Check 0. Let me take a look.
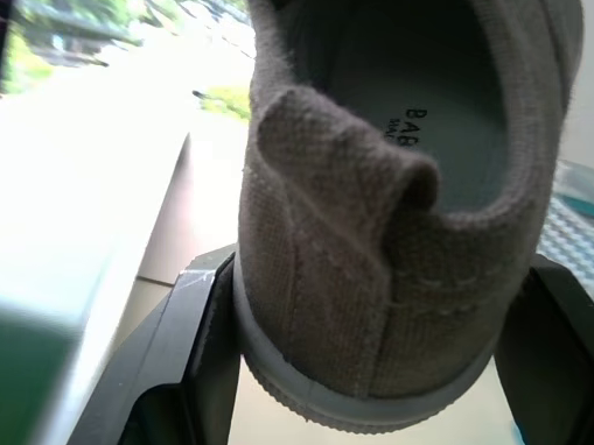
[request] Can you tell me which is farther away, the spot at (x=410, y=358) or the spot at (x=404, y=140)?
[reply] the spot at (x=404, y=140)
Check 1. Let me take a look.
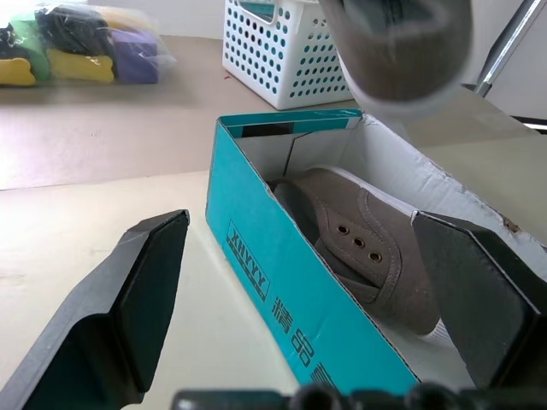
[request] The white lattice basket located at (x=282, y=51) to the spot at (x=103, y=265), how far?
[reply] 37.9 centimeters
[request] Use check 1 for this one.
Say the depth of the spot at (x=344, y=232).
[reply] 20.8 centimeters
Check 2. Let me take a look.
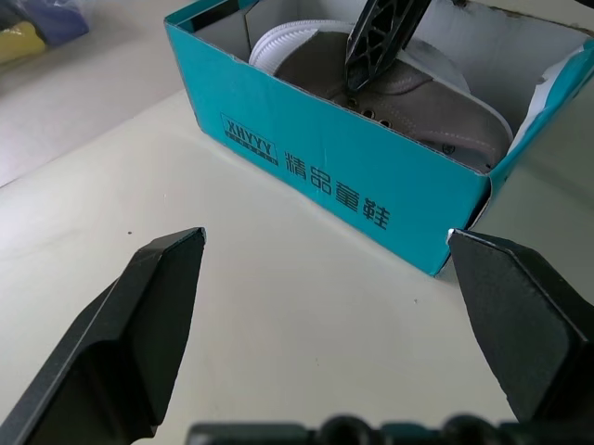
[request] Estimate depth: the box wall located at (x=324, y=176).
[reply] 21.6 centimeters
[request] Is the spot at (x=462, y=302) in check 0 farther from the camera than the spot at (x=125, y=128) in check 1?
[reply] no
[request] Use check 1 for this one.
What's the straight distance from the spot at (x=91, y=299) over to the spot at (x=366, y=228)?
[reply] 17.0 centimeters
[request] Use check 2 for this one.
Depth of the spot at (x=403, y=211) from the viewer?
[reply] 18.8 centimeters
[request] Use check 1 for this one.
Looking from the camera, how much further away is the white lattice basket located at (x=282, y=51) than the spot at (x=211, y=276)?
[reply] 16.7 centimeters
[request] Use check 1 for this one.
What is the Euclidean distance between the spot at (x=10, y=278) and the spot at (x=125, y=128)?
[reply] 19.0 centimeters
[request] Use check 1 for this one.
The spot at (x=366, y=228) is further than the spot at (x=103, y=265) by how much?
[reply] 13.7 centimeters
